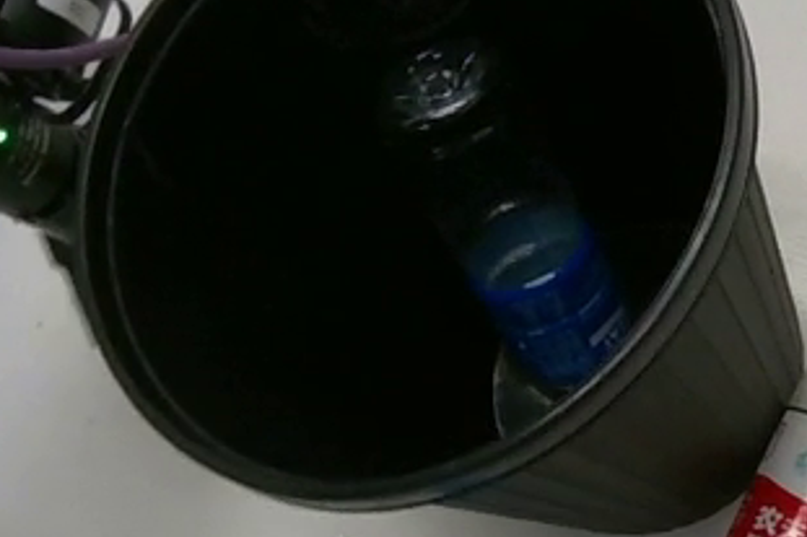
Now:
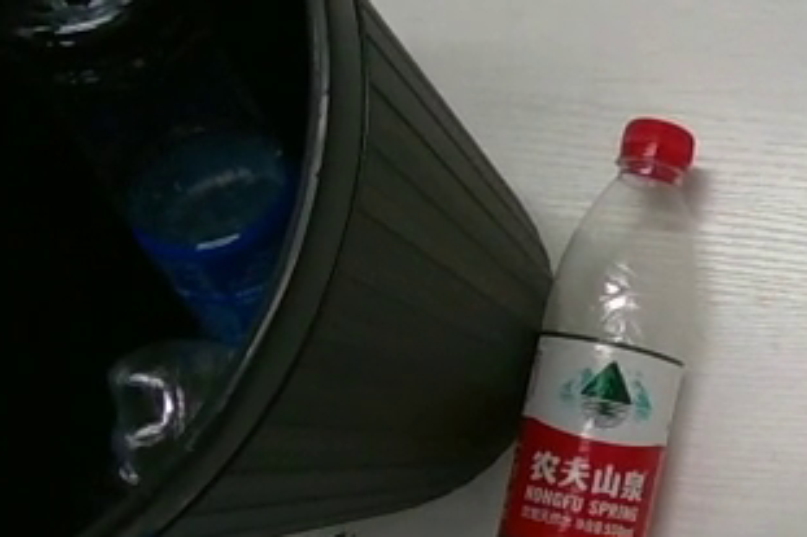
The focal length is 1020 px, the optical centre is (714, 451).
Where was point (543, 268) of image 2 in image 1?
[799, 357]
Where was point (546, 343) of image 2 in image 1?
[791, 417]
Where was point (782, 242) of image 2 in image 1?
out of view
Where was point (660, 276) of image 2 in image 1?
out of view
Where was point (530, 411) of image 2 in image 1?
[765, 470]
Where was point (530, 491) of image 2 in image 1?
out of view
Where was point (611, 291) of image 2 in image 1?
out of view
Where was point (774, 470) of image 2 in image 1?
out of view
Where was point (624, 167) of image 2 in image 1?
out of view
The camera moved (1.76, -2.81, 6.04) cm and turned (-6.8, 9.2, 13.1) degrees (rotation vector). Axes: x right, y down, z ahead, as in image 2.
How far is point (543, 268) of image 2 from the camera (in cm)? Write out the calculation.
Same point in image 1: (799, 357)
Lens distortion: small
With the camera's turn undone = (799, 357) rotated by (6.8, -9.2, -13.1) degrees = (598, 235)
Parallax in x = 598 - 543 = 55 px
Pixels from centre = 598 - 714 = -116 px
Depth = (focal length * move right - pixels from centre * move ahead) / parallax = (1020 * 1.76 - (-116) * 6.04) / 55 = (1795.2 - (-700.64)) / 55 = 2495.84 / 55 = 45.4 cm
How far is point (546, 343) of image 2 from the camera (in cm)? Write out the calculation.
Same point in image 1: (791, 417)
Lens distortion: small
With the camera's turn undone = (791, 417) rotated by (6.8, -9.2, -13.1) degrees = (604, 297)
Parallax in x = 604 - 546 = 58 px
Pixels from centre = 604 - 714 = -110 px
Depth = (focal length * move right - pixels from centre * move ahead) / parallax = (1020 * 1.76 - (-110) * 6.04) / 58 = (1795.2 - (-664.4)) / 58 = 2459.6 / 58 = 42.4 cm
